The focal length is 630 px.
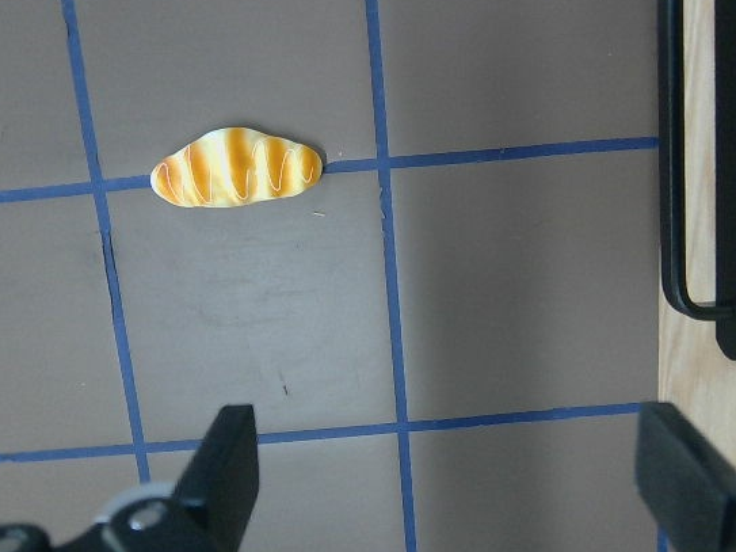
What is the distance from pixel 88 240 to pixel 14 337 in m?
0.112

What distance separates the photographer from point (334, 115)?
1.712 feet

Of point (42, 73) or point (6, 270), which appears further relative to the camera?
point (6, 270)

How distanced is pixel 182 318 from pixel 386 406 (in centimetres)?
19.7

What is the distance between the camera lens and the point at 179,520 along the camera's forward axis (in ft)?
0.329

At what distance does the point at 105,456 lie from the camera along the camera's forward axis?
59.4 cm

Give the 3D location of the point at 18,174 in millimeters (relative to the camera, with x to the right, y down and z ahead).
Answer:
(-290, -85, 540)

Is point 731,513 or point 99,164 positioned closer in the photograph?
point 731,513

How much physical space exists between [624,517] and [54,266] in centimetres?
56.4

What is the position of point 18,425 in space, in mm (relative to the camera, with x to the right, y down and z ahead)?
(-314, 134, 590)

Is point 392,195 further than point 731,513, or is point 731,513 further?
point 392,195

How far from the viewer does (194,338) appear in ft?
1.862

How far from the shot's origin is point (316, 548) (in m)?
0.611

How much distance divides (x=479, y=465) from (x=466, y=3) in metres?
0.405

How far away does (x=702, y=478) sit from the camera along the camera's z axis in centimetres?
11.0

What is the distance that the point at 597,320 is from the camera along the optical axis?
0.554 m

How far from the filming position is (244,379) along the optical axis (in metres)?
0.575
